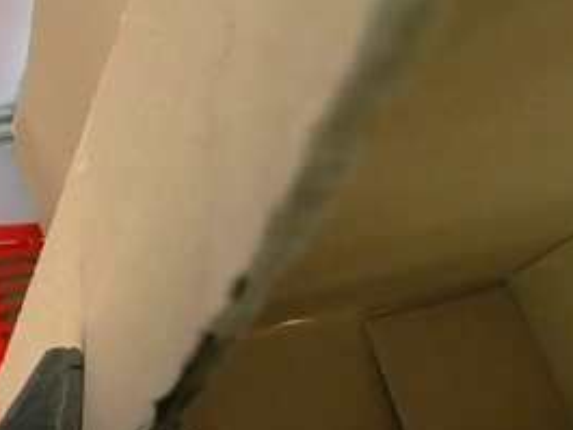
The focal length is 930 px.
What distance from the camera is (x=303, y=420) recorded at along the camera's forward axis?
278 mm

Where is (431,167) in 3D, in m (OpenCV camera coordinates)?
(0.027, -0.009, 0.189)

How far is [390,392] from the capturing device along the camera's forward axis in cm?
29.3

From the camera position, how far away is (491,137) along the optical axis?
0.605 feet

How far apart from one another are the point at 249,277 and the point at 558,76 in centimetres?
10.2

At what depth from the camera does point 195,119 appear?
10.1cm

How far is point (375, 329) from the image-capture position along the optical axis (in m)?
0.29

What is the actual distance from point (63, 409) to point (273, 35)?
0.173 ft

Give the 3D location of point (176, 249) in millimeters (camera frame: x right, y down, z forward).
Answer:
(-12, 4, 99)

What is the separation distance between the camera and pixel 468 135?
0.591 ft

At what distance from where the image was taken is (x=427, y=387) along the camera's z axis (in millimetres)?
297

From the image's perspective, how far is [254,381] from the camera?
27.3 centimetres

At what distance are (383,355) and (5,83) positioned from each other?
681 millimetres

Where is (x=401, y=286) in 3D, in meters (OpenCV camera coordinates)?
(0.031, 0.021, 0.278)

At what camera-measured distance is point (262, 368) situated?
0.28 meters

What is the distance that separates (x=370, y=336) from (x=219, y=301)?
8.37 inches
